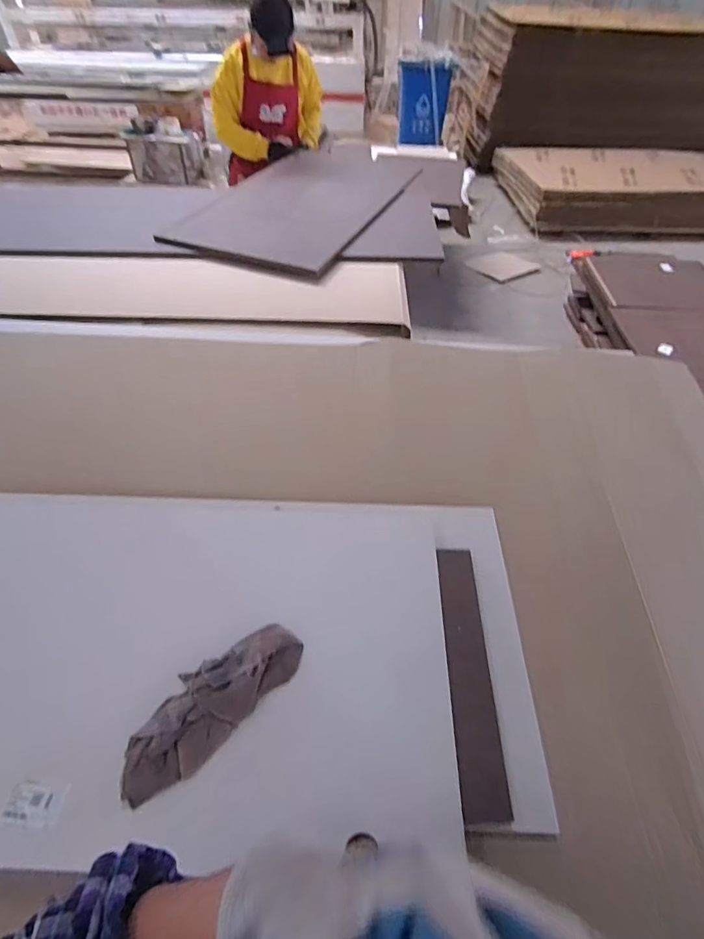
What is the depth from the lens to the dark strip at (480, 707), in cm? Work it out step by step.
Edges: (447, 549), (490, 828)
True size across the view ~ 35.4 cm
Size in pixels = sqrt((490 - 447)**2 + (828 - 549)**2) = 282 px
Focal length ~ 480 px
Distance from the camera = focal length * true size / size in pixels = 480 * 35.4 / 282 = 60.3 cm
